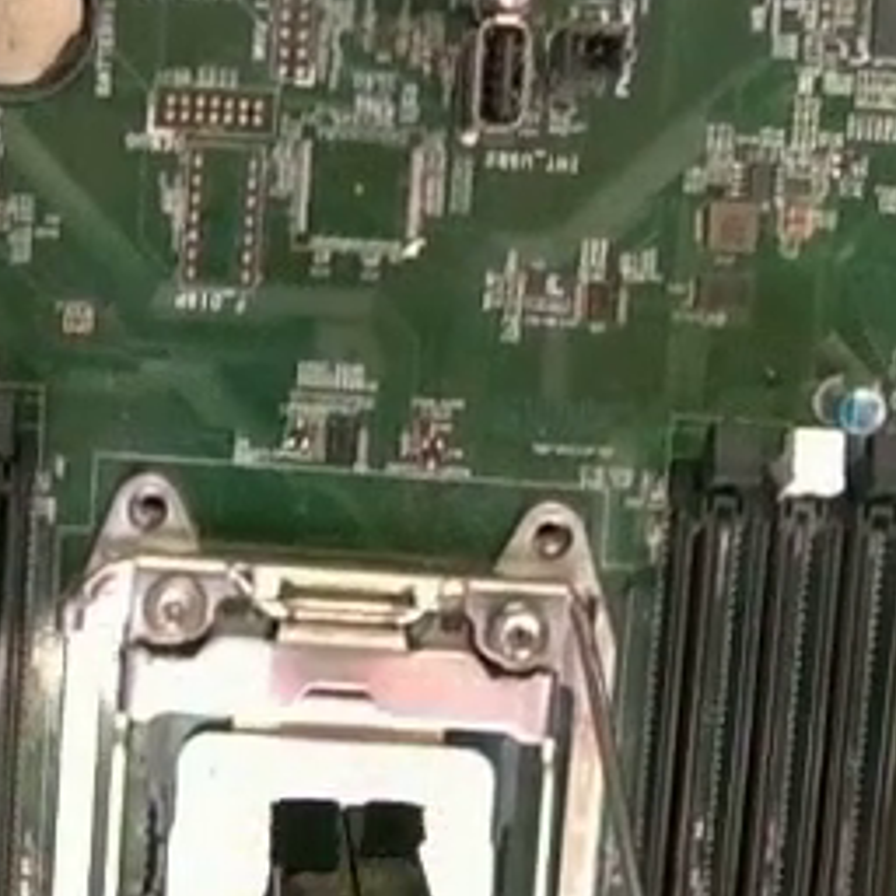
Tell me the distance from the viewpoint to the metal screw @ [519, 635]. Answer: Around 18.7cm
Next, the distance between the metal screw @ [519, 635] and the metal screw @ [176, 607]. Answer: Around 4.6cm
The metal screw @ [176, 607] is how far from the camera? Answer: Around 18.7cm
